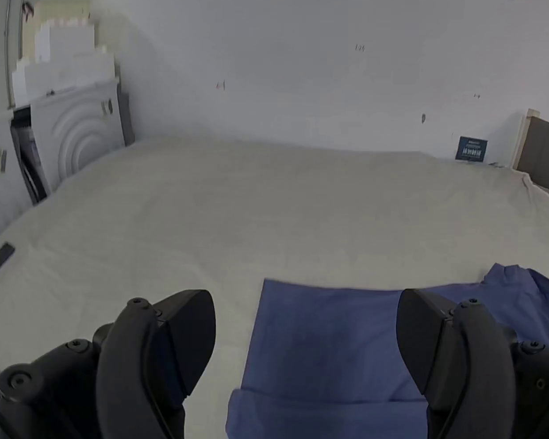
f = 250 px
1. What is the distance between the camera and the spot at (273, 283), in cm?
around 46.3 cm
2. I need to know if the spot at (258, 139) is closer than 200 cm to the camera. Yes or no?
yes
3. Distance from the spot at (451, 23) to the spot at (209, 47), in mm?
around 1153 mm
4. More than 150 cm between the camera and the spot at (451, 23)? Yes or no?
no
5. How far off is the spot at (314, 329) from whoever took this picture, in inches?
around 15.1 in
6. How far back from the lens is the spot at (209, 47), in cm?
around 98.6 cm
